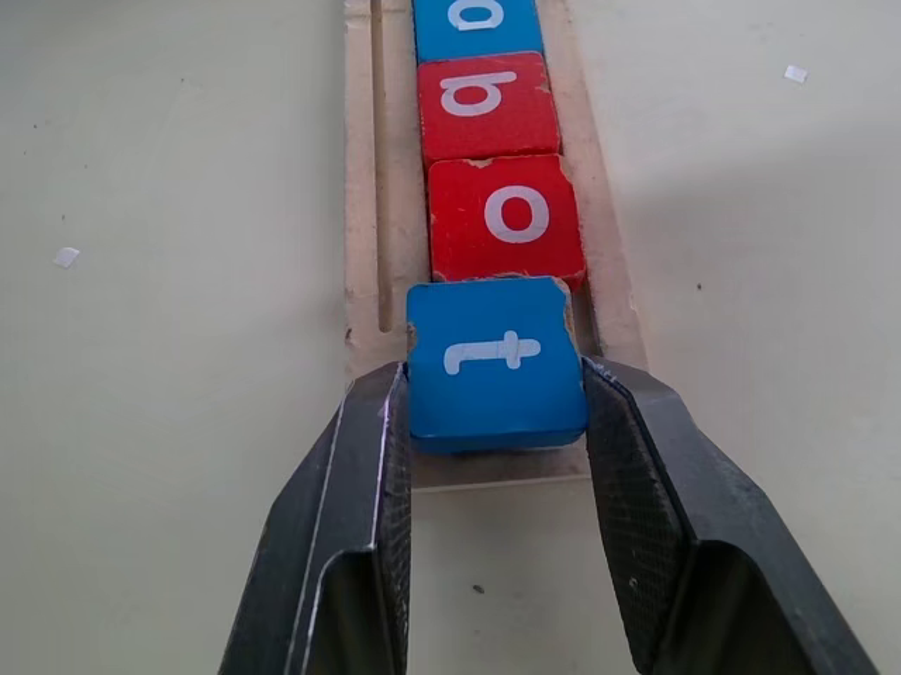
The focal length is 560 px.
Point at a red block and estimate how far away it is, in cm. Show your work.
Pixel: (486, 106)
Opposite edges: (420, 114), (552, 101)
Apparent size = √((552 - 420)² + (114 - 101)²) = 133 px
Physical size ≈ 3.0 cm
Distance = focal length × physical size / apparent size = 560 × 3.0 / 133 = 12.6 cm
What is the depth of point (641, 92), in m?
0.137
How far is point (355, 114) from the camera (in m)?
0.133
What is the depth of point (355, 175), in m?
0.126
